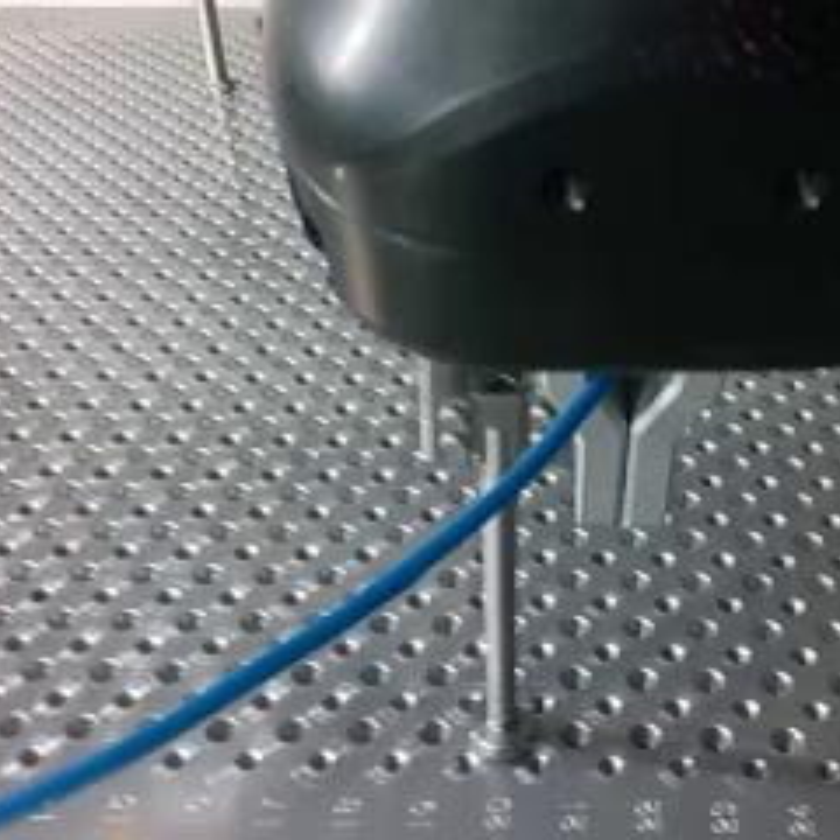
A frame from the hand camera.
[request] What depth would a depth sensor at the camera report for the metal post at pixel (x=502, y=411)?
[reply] about 8.8 in
